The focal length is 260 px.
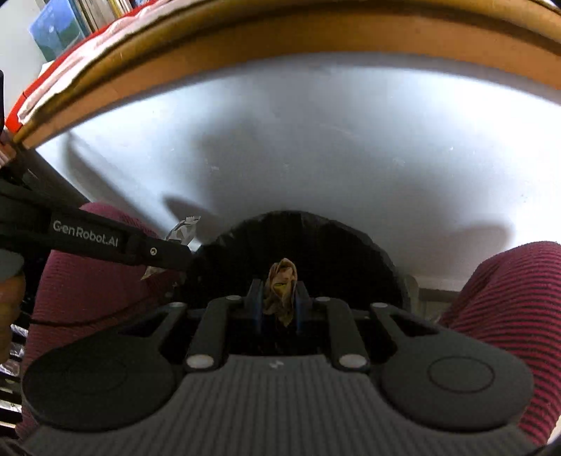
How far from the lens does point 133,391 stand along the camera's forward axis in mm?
41

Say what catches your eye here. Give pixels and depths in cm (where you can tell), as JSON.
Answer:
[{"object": "crumpled brown scrap", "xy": [283, 275]}, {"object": "white tabletop", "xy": [315, 147], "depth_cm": 27.8}, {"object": "black bin bag", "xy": [325, 253]}]

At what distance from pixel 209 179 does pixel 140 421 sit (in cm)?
39.1

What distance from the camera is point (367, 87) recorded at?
0.633ft

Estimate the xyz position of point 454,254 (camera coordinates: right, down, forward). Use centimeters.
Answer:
(29.9, 5.2, 36.7)

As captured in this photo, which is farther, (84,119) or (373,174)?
(84,119)

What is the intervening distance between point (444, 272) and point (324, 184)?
1.017ft

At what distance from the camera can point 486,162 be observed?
0.203m

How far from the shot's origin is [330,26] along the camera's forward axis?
0.421 feet

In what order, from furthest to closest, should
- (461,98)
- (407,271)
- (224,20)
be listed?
(407,271), (461,98), (224,20)

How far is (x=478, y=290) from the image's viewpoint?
16.1 cm

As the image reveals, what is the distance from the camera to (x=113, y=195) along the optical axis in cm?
59.4

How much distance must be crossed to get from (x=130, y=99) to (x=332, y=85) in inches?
10.09

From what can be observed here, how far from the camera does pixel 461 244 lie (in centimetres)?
33.7

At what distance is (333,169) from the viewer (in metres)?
0.300

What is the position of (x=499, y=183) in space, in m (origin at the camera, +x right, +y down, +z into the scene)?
(0.253, -0.047, 0.215)

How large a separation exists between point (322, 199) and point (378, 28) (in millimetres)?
255

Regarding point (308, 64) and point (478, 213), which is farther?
point (478, 213)
